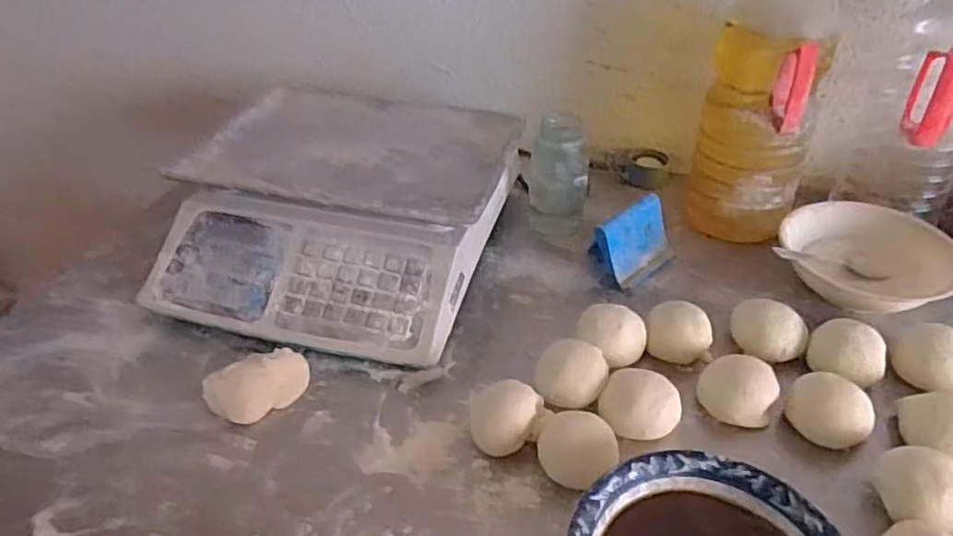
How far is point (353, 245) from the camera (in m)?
0.667
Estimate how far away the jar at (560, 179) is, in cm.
75.2
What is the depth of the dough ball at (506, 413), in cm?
53.2
